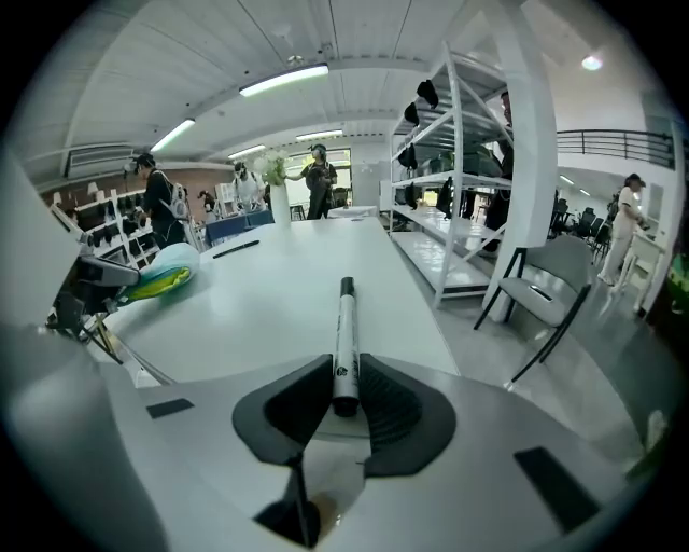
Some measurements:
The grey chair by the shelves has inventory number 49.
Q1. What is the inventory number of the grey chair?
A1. The grey chair's inventory number is 49.

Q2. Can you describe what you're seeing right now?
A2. I see a marker between my gripper's black fingers over a white table, with a chair, metal shelving and several people in a large, bright room beyond.

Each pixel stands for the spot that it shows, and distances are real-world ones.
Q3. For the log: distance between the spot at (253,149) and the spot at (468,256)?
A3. 5.401 m

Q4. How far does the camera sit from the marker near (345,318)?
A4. 0.143 m

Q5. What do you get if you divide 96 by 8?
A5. 96 divided by 8 is 12.

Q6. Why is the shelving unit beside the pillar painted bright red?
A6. The shelving unit isn't red; it's white.

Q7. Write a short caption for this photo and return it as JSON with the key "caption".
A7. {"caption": "A gripper at a white table in a busy room with metal shelves"}

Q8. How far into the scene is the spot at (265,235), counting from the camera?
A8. 0.551 m

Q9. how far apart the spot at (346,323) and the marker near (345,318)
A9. 0.007 m

